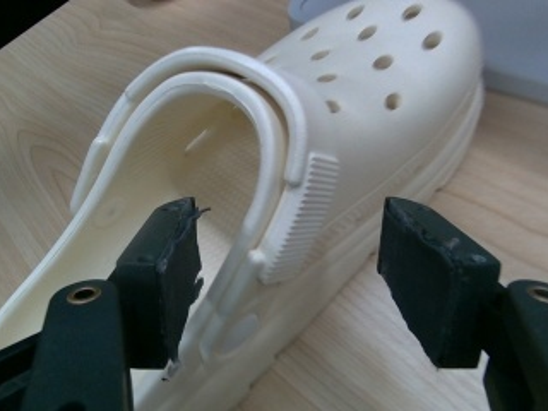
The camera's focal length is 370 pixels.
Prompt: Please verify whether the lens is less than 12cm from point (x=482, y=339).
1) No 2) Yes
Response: 2)

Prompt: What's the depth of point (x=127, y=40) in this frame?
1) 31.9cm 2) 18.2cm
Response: 1)

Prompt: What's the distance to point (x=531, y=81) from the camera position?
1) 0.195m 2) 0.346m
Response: 1)

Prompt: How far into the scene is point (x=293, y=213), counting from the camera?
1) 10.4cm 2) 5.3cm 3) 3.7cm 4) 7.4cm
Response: 1)

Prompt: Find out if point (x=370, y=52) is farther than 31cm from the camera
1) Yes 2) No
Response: 2)

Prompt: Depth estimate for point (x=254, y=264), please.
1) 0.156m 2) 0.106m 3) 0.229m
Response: 2)

